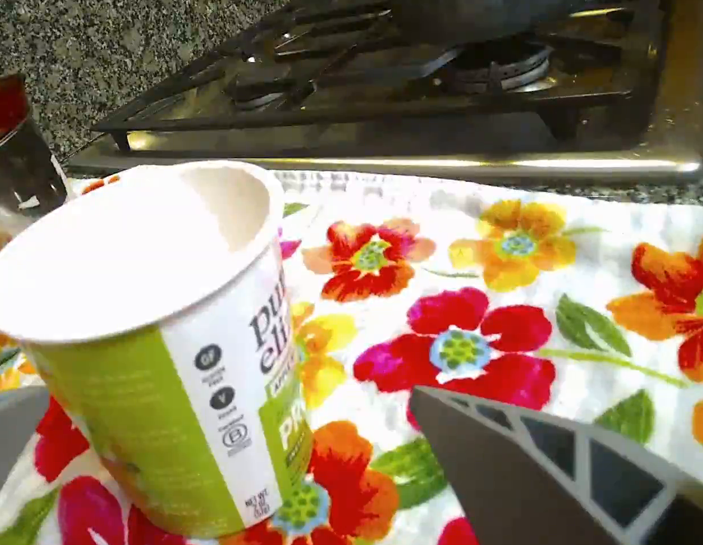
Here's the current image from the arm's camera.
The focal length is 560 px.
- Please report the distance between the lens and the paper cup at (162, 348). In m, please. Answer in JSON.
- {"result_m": 0.115}
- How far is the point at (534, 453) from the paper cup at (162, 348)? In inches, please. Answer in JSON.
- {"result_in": 2.9}
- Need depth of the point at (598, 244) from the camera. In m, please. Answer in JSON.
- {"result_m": 0.236}
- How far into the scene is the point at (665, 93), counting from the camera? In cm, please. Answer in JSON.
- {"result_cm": 32.5}
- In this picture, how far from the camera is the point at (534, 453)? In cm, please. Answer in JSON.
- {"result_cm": 8.3}
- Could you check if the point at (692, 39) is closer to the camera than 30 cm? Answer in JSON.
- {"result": false}
